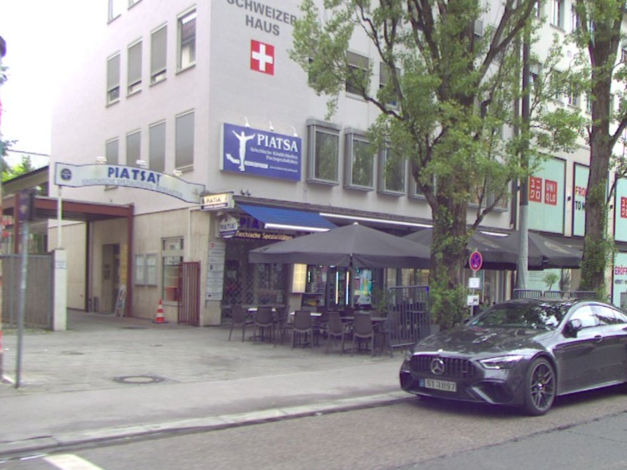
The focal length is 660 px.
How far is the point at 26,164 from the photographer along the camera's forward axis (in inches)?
2564

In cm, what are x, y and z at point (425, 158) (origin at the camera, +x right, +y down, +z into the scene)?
(246, -162, 1473)

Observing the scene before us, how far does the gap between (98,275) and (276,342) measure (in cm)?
1283

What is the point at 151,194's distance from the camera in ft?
73.3

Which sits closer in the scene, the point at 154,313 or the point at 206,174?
the point at 206,174

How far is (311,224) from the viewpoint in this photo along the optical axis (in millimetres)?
18446

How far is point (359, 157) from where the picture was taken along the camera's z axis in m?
24.3

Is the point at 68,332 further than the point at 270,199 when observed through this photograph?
No

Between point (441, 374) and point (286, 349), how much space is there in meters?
6.65

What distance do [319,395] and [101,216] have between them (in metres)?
17.0

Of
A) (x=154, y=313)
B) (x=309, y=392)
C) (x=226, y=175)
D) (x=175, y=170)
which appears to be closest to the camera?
(x=309, y=392)

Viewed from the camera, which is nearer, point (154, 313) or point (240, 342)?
point (240, 342)

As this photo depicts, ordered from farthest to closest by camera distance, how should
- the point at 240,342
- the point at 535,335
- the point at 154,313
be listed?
the point at 154,313, the point at 240,342, the point at 535,335

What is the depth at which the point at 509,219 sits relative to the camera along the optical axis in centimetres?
2969

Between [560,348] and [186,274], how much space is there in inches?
545

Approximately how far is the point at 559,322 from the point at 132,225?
56.9 feet

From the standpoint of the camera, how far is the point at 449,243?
50.3 ft

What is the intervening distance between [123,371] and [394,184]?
54.1 ft

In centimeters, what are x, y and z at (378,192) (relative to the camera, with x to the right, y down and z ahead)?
(237, -148, 2423)

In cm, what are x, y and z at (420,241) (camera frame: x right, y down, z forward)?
(303, 20, 1879)

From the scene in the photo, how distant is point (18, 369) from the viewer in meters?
10.2

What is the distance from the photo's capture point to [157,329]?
1772 cm

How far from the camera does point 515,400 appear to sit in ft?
25.3
